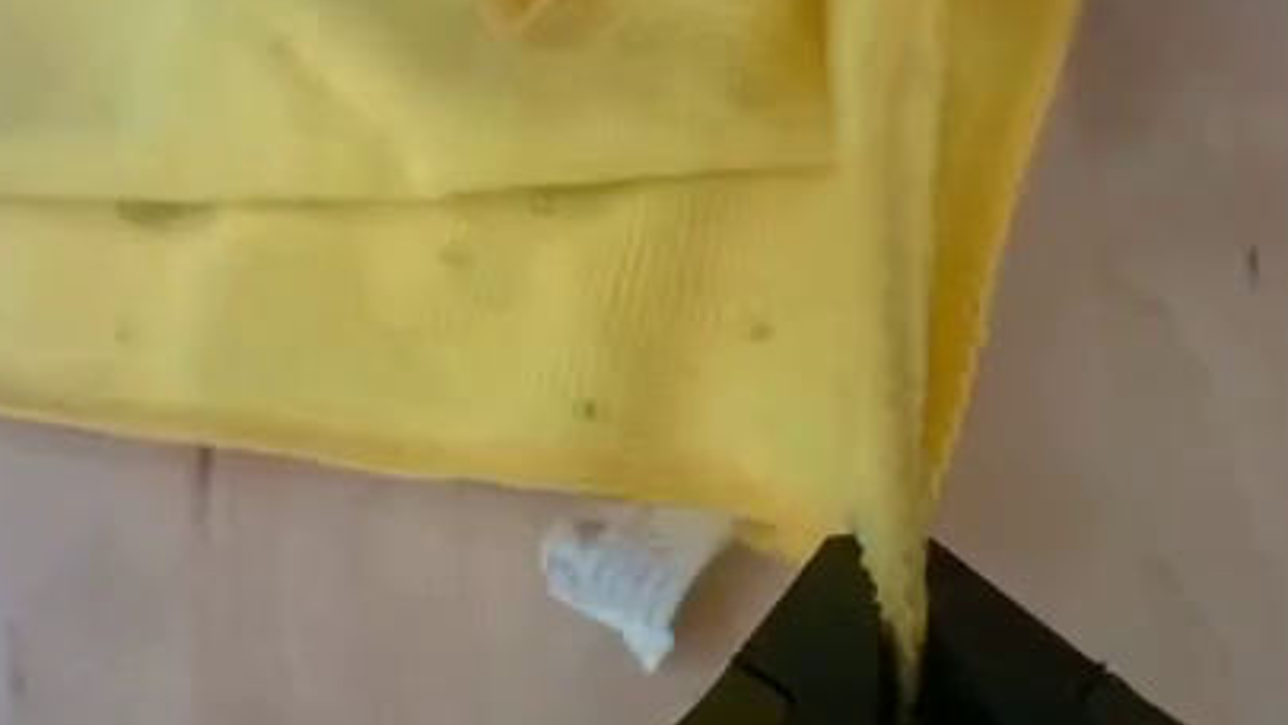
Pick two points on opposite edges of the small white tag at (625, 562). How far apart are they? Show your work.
Physical span ≈ 2.2 cm
Endpoints: (554, 525), (686, 595)
Span in the image = √((686 − 554)² + (595 − 525)²) = 149 px
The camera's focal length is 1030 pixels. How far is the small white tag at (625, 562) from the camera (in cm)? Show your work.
Depth = focal length × physical span / span in the image = 1030 × 2.2 / 149 = 15.2 cm
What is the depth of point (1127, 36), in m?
0.144
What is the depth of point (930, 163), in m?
0.135
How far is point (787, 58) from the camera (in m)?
0.141
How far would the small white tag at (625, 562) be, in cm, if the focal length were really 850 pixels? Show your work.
Depth = focal length × physical span / span in the image = 850 × 2.2 / 149 = 12.6 cm
